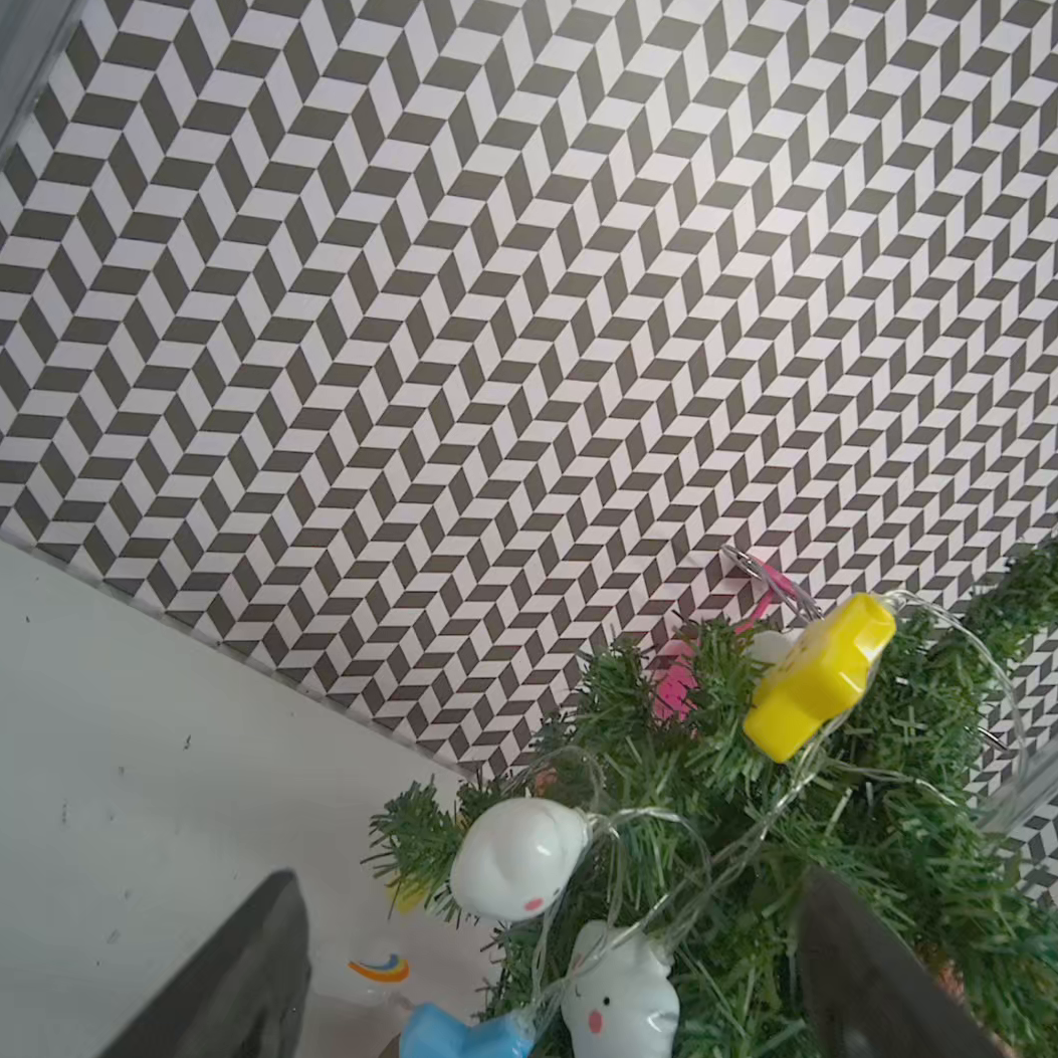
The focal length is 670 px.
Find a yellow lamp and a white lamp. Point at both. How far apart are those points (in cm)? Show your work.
Yellow lamp: at (819, 676), depth ~ 20.1 cm
White lamp: at (519, 860), depth ~ 19.0 cm
Difference in the image plane ~ 10.1 cm
Depth difference = 20.1 - 19.0 = 1.1 cm
Distance = sqrt(difference in the image plane**2 + depth difference**2) = sqrt(10.1**2 + 1.1**2) = 10.2 cm
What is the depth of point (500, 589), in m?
0.604
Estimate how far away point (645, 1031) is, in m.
0.205
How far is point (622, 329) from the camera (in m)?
0.532
